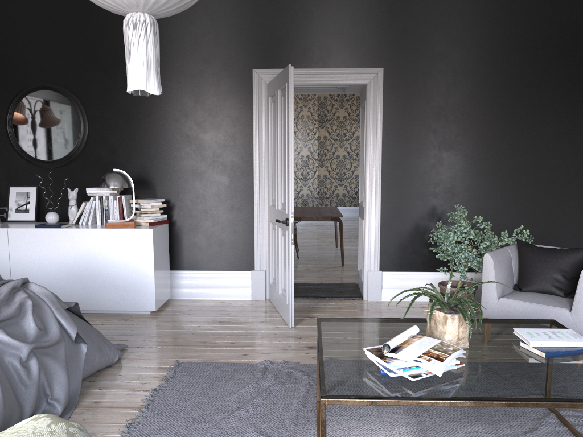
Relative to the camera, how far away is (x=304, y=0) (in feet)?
17.4

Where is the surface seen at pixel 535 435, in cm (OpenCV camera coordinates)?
(135, 114, 279)

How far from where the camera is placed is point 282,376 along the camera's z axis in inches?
141

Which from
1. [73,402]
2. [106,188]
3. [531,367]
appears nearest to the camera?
[531,367]

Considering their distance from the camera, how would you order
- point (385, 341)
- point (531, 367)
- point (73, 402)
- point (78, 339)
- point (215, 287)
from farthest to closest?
1. point (215, 287)
2. point (78, 339)
3. point (73, 402)
4. point (385, 341)
5. point (531, 367)

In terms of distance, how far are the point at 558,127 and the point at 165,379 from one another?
467 cm

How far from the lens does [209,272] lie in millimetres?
5701

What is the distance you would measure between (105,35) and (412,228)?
394 centimetres

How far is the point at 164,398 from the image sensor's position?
326cm

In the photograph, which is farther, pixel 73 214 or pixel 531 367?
pixel 73 214

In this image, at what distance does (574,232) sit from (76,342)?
5.05m

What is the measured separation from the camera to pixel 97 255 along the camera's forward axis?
5055 millimetres

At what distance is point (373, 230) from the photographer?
5.58 metres

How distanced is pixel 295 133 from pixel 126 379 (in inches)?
438

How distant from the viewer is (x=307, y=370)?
3.70 m

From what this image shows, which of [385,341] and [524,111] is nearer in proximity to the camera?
[385,341]

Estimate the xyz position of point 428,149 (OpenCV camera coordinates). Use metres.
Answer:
(1.48, -0.86, 5.45)

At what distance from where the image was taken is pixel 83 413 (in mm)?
3082

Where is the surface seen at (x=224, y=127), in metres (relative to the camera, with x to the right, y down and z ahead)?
(-0.73, -1.10, 5.50)

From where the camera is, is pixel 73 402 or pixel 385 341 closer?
pixel 385 341

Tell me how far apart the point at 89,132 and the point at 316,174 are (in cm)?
941

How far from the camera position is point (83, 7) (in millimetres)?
5403

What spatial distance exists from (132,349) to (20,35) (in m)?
3.73
